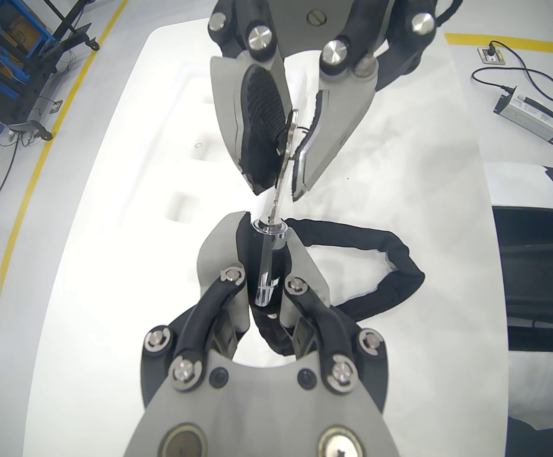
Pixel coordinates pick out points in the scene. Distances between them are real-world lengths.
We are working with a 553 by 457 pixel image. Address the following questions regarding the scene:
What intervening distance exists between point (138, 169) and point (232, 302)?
34.0cm

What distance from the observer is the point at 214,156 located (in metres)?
0.283

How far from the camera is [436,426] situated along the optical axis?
0.186 m

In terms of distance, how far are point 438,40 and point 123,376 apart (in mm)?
699

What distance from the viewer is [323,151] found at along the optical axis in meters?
0.079

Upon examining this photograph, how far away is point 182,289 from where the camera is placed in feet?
0.871

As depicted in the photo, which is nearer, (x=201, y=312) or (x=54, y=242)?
(x=201, y=312)

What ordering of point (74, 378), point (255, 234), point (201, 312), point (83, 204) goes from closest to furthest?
point (201, 312) < point (255, 234) < point (74, 378) < point (83, 204)

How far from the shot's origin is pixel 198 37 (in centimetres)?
40.3

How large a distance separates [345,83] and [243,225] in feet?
0.237

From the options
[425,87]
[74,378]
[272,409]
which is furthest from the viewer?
[425,87]

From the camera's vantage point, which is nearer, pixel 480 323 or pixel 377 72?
pixel 377 72

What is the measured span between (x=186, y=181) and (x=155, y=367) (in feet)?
0.815

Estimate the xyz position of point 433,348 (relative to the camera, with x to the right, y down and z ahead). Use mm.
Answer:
(178, 122, 207)

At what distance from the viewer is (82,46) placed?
5.794 ft

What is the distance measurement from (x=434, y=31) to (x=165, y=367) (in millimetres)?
148

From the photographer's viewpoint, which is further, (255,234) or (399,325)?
(399,325)

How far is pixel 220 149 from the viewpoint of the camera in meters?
0.285

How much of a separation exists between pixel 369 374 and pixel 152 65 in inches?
22.74

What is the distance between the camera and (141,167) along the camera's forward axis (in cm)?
33.1

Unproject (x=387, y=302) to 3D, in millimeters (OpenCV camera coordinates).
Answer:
(129, 74, 214)

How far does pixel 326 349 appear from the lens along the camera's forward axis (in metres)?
0.064

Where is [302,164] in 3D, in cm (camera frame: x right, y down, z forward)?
(1.5, -2.7, 8.2)
